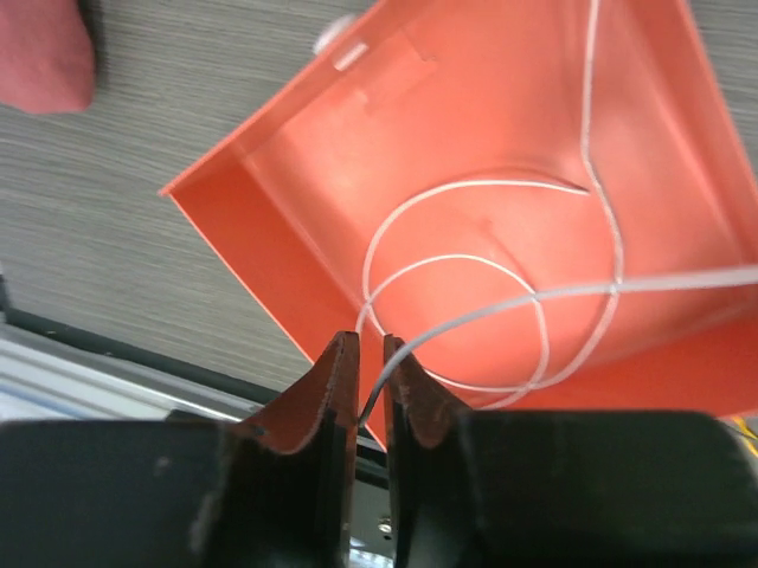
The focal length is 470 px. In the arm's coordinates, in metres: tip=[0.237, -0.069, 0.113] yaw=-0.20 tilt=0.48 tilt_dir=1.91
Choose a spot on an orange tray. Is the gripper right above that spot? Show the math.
Orange tray: at (438, 91)
Going straight down, the gripper lands at: (422, 235)
Error right in the image ≈ 0.005 m
Error up in the image ≈ 0.068 m
Image right, in the arm's axes = (cos(yaw), sin(yaw)) = (cos(-0.20), sin(-0.20)) = (0.980, -0.199)
Image up, in the arm's axes = (-sin(yaw), cos(yaw)) = (0.199, 0.980)
Move = error right × image right + error up × image up = 0.005 × (0.980, -0.199) + 0.068 × (0.199, 0.980) = (0.018, 0.066) m
New position = tip + move = (0.237, -0.069) + (0.018, 0.066) = (0.255, -0.003) m
Distance to move = √(0.018² + 0.066²) = 0.068 m
Lined up (within 0.02 m)? 0.068 ≥ 0.02, so no
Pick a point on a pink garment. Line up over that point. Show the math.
Pink garment: at (45, 46)
Going straight down, the gripper lands at: (422, 235)
Error right in the image ≈ -0.169 m
Error up in the image ≈ 0.086 m
Image right, in the arm's axes = (cos(yaw), sin(yaw)) = (cos(-0.20), sin(-0.20)) = (0.980, -0.199)
Image up, in the arm's axes = (-sin(yaw), cos(yaw)) = (0.199, 0.980)
Move = error right × image right + error up × image up = -0.169 × (0.980, -0.199) + 0.086 × (0.199, 0.980) = (-0.149, 0.118) m
New position = tip + move = (0.237, -0.069) + (-0.149, 0.118) = (0.088, 0.049) m
Distance to move = √((-0.149)² + 0.118²) = 0.190 m
Lined up before moving (within 0.02 m)? 0.190 ≥ 0.02, so no
